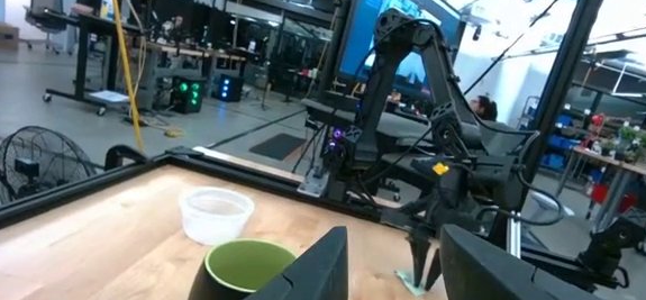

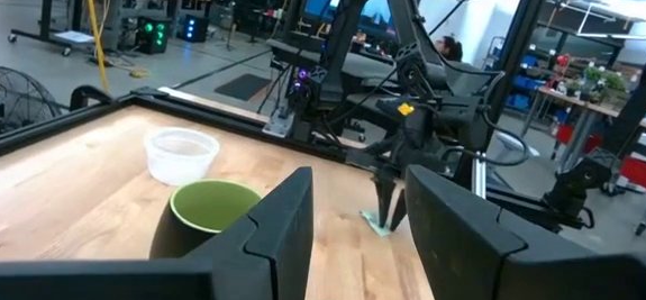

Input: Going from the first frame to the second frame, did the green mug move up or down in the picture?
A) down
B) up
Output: B
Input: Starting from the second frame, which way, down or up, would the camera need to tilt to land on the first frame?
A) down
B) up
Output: B
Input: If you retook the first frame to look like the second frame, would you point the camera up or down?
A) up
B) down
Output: B
